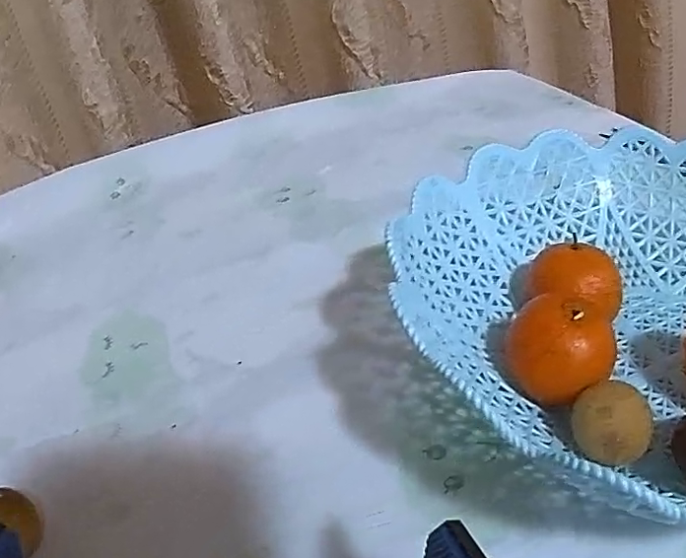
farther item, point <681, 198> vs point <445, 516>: Point <681, 198>.
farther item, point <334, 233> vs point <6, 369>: Point <334, 233>.
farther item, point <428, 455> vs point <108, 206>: Point <108, 206>.
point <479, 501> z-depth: 7.0 inches.
